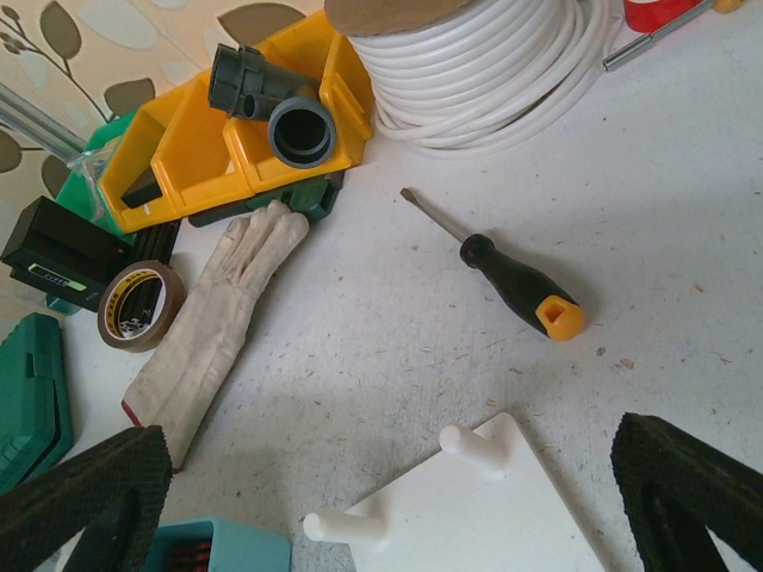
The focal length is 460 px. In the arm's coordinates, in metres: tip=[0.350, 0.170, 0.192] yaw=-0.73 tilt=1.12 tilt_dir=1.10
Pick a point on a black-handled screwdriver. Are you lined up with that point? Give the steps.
Black-handled screwdriver: at (537, 298)
Spot straight below the gripper: (564, 527)
Offset right in the image ≈ 0.014 m (measured parallel to the ground, though from here the point appears left of the landing spot)
Offset up in the image ≈ 0.113 m
Image right, in the arm's axes = (cos(yaw), sin(yaw)) = (cos(-0.73), sin(-0.73)) = (0.745, -0.667)
Image up, in the arm's axes = (-sin(yaw), cos(yaw)) = (0.667, 0.745)
Move = offset right · image right + offset up · image up = 0.014 · (0.745, -0.667) + 0.113 · (0.667, 0.745) = (0.086, 0.075) m
New position = tip + move = (0.350, 0.170) + (0.086, 0.075) = (0.436, 0.245) m
Length of the move = √(0.086² + 0.075²) = 0.114 m
Lined up (within 0.02 m)? 0.114 ≥ 0.02, so no
